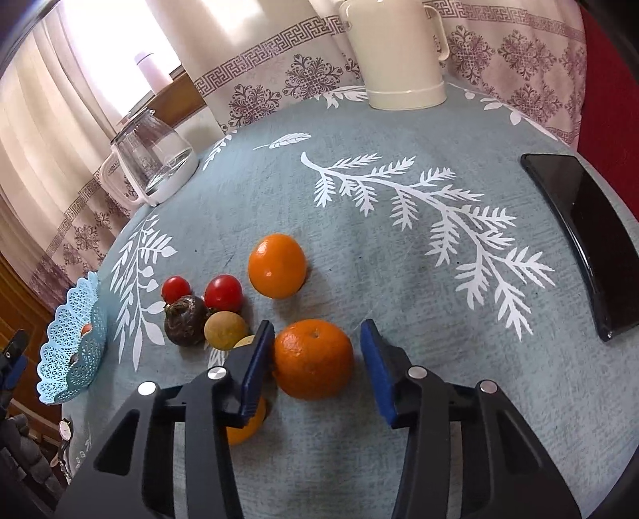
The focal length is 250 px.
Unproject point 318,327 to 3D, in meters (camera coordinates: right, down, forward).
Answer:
(0.000, 0.029, 0.108)

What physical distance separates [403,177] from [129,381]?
0.31m

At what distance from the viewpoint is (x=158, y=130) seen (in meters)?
0.36

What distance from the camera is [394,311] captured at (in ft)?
0.41

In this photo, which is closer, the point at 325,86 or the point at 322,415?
the point at 322,415

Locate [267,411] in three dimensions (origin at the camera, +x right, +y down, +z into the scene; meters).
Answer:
(-0.028, 0.081, 0.116)

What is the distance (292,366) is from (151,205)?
1.658 ft

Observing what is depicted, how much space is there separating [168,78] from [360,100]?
0.54 metres

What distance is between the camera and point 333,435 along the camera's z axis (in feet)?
0.32

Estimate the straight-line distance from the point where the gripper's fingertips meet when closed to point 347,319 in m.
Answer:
0.02

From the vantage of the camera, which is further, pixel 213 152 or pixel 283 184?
pixel 213 152

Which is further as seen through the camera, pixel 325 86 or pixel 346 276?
pixel 325 86

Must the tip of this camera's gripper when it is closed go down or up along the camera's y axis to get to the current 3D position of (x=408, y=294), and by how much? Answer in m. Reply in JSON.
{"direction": "up", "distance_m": 0.019}

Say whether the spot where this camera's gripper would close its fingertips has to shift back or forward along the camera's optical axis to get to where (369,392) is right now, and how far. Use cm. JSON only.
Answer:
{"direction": "back", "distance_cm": 2.4}

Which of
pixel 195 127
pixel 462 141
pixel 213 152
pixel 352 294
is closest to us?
pixel 352 294

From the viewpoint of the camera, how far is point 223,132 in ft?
1.79

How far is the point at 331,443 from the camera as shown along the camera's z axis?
9.4 cm

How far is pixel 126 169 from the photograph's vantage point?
353 mm

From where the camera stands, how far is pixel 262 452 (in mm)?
99

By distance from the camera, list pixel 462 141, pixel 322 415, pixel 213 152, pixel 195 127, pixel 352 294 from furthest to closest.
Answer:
pixel 195 127
pixel 213 152
pixel 462 141
pixel 352 294
pixel 322 415

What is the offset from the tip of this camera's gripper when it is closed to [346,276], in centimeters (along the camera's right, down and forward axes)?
(1.6, -2.8, 2.2)

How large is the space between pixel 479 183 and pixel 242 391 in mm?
200

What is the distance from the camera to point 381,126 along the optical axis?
254 mm

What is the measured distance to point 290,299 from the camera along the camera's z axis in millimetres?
157

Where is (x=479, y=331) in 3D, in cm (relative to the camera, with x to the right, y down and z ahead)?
(8.0, 3.4, 10.0)

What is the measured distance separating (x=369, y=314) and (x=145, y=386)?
0.368 feet

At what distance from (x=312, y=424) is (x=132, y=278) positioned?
321mm
